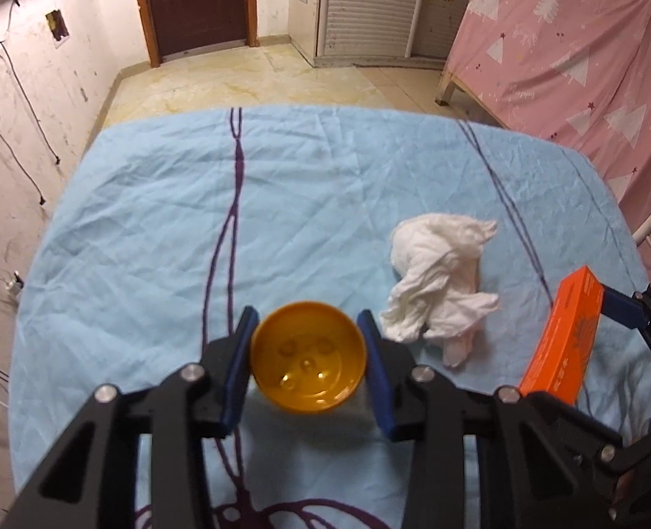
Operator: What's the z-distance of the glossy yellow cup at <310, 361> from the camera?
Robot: Roughly 4.2 inches
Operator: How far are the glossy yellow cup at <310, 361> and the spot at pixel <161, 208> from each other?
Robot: Roughly 5.1 inches
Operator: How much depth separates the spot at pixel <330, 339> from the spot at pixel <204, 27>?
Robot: Roughly 59.3 inches
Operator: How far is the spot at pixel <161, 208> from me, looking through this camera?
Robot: Roughly 6.3 inches
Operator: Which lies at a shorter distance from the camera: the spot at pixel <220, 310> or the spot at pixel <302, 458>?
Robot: The spot at pixel <302, 458>
